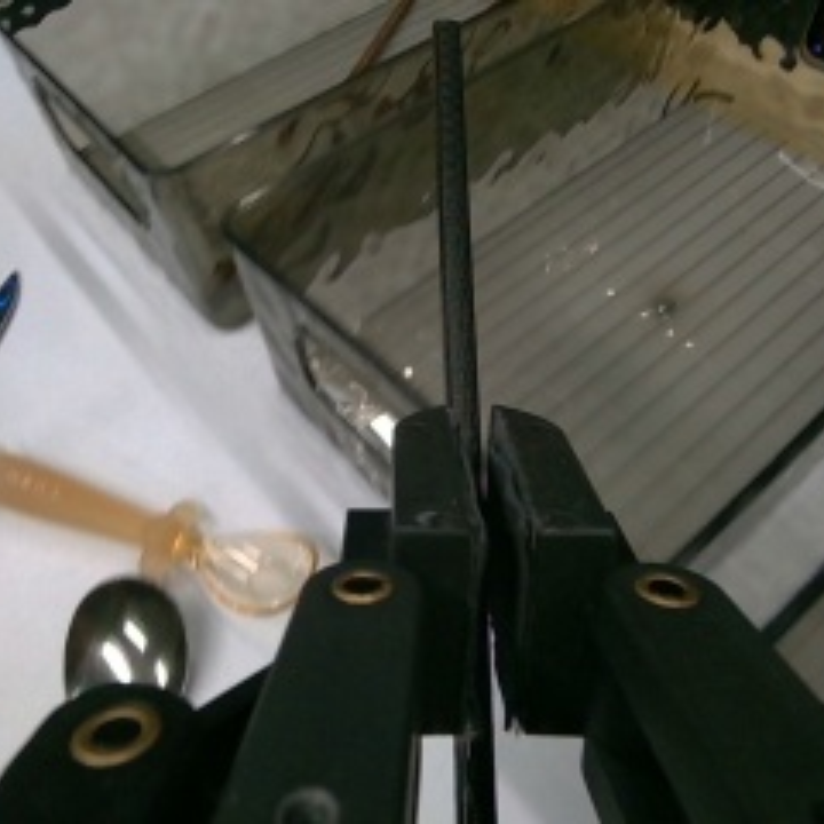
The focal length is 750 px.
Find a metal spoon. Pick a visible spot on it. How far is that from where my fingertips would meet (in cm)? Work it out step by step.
Where the fingertips would meet: at (453, 455), depth ≈ 11.2 cm
Metal spoon: at (125, 636), depth ≈ 20.5 cm
Forward = object depth − fingertip depth = 20.5 − 11.2 = 9.3 cm
Right of the fingertips ≈ -8.3 cm
Down from the fingertips ≈ 5.6 cm
Straight-line distance = √(forward² + right² + down²) = √(9.3² + (-8.3)² + 5.6²) = 13.7 cm
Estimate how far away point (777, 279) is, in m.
0.283
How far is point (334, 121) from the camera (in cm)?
25.4
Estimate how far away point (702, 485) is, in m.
0.238
